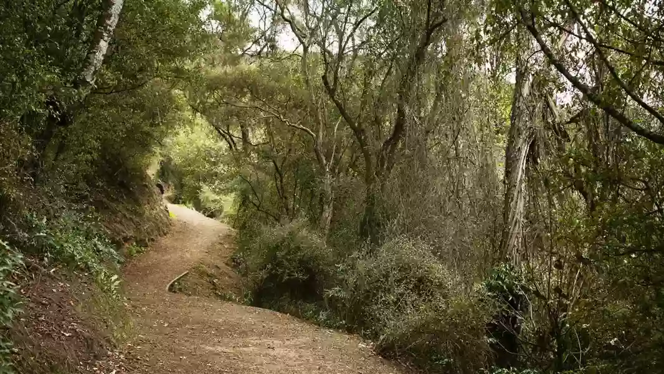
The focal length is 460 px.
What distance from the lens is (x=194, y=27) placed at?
939cm

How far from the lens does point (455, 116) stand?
32.2ft

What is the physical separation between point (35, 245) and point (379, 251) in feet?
20.1

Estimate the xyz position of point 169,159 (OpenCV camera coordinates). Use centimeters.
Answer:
(-915, -156, 2562)

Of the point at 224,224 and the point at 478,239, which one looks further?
the point at 224,224

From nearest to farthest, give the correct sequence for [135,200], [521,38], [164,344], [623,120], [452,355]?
[623,120] → [521,38] → [164,344] → [452,355] → [135,200]

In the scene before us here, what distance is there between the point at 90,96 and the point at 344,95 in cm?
821

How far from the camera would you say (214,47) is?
10781 mm

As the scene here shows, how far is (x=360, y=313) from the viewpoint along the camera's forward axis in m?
9.72

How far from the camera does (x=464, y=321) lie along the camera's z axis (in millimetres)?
7137

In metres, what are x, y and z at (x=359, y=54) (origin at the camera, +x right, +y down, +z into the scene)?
(0.85, -4.07, 14.03)

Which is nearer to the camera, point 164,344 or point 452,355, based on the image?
point 164,344

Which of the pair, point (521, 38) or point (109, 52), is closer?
point (521, 38)

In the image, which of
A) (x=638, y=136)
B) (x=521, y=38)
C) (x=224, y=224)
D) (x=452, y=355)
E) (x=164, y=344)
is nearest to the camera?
(x=638, y=136)

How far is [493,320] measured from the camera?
23.3 ft

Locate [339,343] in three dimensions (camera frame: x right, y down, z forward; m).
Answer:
(0.13, 2.86, 8.36)

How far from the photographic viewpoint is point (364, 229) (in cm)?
1181

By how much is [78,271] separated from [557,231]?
613 cm

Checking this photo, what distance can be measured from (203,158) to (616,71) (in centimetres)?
2188

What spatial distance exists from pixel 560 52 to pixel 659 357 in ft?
12.3

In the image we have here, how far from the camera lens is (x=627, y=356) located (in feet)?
12.8

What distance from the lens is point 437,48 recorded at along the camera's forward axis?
34.7ft

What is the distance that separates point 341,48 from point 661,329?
11.6 meters
